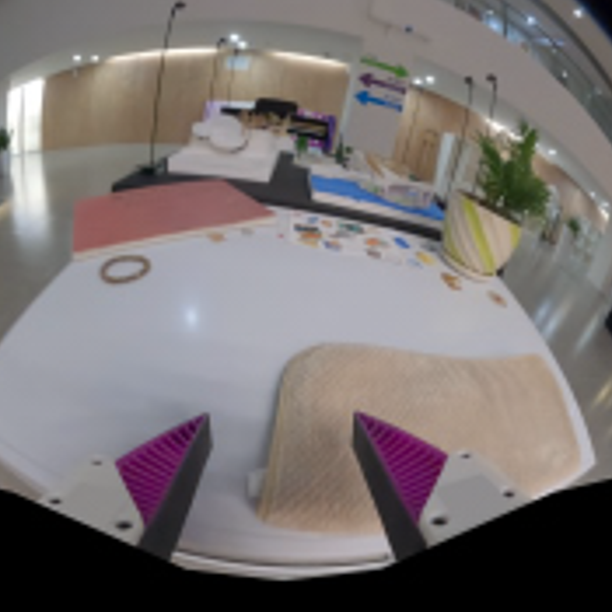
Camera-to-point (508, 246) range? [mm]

492 mm

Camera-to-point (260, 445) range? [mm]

221 mm

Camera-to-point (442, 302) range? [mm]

461 mm

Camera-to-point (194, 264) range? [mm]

403 mm

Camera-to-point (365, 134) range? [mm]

3141 mm

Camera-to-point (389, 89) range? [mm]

2764 mm

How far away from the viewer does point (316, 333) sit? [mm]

342 mm

